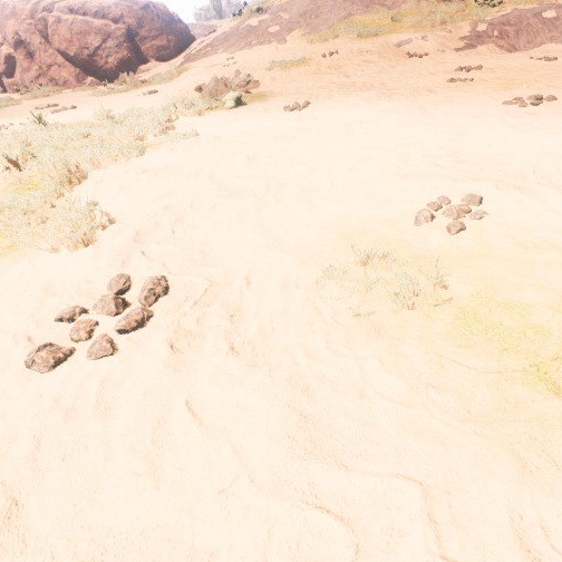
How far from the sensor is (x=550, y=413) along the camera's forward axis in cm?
114

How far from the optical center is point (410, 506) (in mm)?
994

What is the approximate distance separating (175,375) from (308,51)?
11.7 meters

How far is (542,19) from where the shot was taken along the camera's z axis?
33.2 feet

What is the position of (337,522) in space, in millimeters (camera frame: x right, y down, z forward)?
(155, 640, 990)

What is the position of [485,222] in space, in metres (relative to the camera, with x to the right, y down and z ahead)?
(1.35, -0.39, 2.22)

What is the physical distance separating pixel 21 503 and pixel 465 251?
2215 mm

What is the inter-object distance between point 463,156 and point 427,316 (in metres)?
2.42

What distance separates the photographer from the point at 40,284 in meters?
2.34

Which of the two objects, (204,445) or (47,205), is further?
(47,205)

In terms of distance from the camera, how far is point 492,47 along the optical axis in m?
9.85

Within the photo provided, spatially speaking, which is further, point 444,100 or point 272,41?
point 272,41

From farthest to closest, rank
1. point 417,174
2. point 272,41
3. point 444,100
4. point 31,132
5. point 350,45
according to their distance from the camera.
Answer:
1. point 272,41
2. point 350,45
3. point 31,132
4. point 444,100
5. point 417,174

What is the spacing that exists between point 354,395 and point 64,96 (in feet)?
54.0

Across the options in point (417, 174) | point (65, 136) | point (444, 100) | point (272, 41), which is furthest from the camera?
point (272, 41)

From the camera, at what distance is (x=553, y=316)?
1.47m

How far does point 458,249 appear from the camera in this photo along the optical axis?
2.01m

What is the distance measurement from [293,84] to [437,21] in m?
6.14

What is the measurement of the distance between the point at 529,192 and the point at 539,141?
4.73 feet

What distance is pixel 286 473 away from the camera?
1168 millimetres

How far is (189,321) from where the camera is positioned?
1811 millimetres

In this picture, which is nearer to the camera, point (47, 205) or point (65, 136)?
point (47, 205)

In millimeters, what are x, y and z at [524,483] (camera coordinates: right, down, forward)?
(691, 569, 996)
